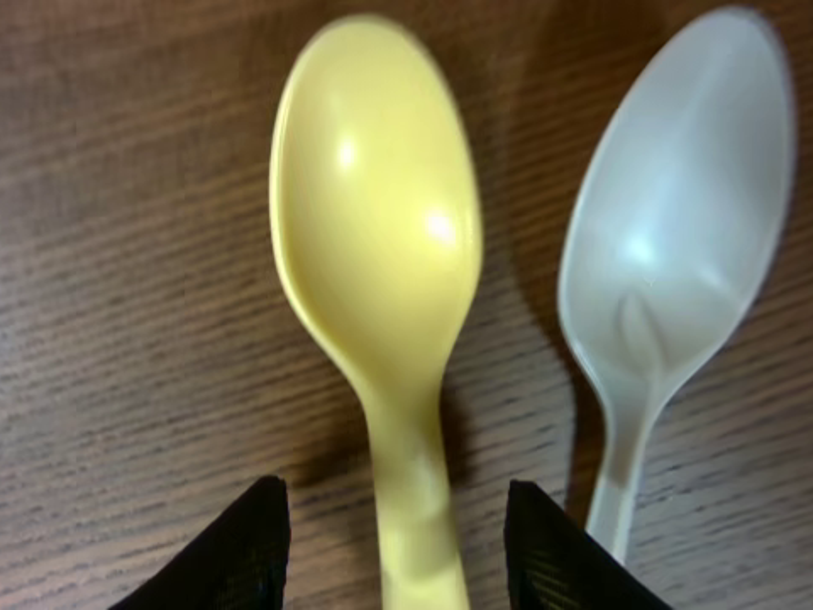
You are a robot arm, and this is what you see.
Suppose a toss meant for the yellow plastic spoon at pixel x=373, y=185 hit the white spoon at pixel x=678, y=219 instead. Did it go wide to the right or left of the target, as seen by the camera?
right
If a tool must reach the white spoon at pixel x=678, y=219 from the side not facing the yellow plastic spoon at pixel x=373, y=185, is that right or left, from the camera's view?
right
